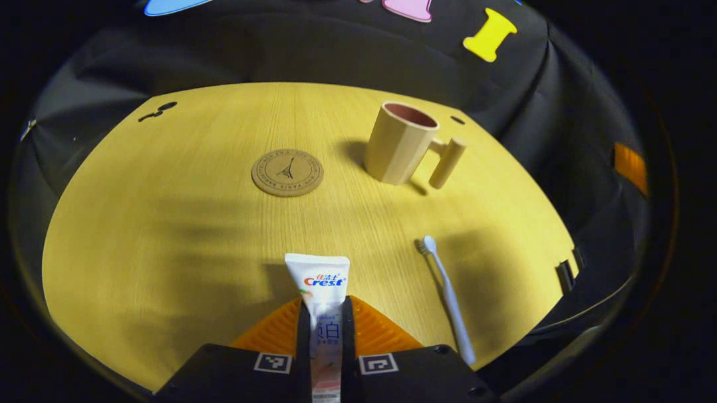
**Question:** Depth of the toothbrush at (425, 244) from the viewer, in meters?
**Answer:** 0.213 m from the camera.

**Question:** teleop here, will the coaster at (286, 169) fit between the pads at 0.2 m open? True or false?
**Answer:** true

